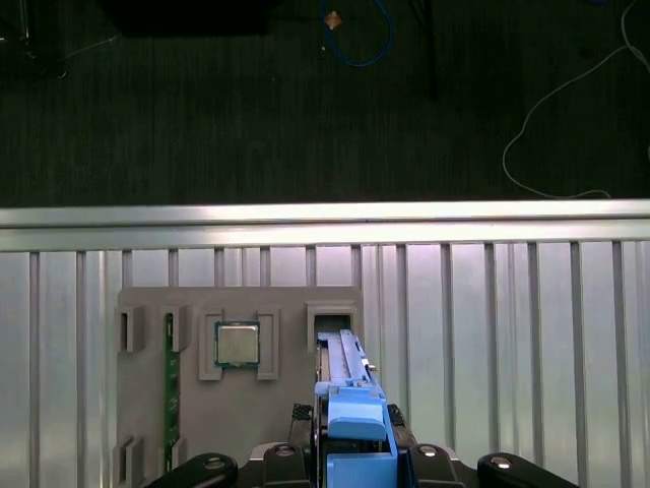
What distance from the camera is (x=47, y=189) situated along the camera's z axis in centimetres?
114.1

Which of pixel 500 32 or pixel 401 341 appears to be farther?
pixel 500 32

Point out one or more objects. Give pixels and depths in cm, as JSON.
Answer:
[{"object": "processor chip", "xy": [236, 344], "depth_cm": 32.4}, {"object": "memory stick", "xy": [170, 391], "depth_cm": 31.7}]

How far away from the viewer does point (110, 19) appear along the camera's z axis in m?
1.16

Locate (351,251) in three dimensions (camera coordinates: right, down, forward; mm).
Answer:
(23, 3, 353)

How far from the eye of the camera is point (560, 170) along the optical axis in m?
1.21

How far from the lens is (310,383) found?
33.6 cm

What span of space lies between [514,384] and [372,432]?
0.29 meters

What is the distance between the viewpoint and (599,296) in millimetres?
358

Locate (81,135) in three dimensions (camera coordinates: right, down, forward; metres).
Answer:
(-0.702, -0.326, 1.147)

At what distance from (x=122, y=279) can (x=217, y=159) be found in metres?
0.88

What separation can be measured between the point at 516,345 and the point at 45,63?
1360mm

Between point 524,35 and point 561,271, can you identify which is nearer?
point 561,271

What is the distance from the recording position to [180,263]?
1.130ft

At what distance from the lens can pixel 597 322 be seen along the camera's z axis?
358 millimetres

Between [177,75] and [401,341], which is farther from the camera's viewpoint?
[177,75]

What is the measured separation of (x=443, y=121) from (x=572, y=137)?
15.99 inches

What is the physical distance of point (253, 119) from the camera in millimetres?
1166
